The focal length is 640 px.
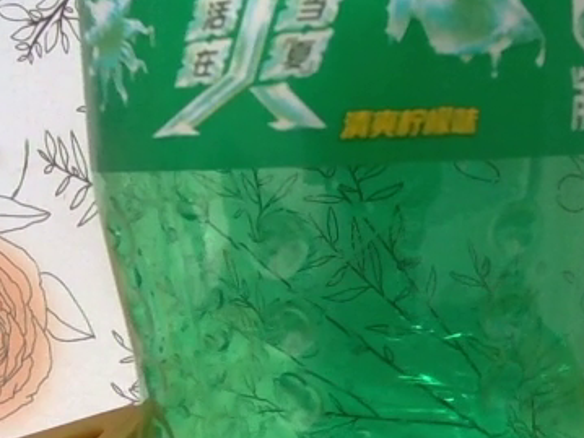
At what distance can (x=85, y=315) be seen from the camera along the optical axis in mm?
130

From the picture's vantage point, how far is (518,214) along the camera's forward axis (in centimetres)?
6.3

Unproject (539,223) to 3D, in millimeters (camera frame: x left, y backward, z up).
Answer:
(-26, -64, -1)

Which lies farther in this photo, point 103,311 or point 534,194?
point 103,311

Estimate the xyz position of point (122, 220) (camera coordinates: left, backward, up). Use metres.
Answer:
(0.018, -0.074, 0.000)

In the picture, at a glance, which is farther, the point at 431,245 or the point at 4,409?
the point at 4,409

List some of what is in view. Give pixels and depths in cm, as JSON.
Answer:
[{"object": "green Sprite bottle", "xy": [361, 220], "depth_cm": 6.2}]

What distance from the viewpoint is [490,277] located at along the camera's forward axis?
0.06 meters

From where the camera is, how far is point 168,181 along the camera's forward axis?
67mm

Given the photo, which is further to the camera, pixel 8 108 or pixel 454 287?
pixel 8 108

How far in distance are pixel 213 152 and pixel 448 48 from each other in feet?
0.08

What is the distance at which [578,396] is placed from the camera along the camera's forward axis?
69 millimetres

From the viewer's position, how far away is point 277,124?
0.06 m

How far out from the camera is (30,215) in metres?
0.13

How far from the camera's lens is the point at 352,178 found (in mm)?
61

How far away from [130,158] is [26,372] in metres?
0.08

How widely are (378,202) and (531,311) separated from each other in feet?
0.07
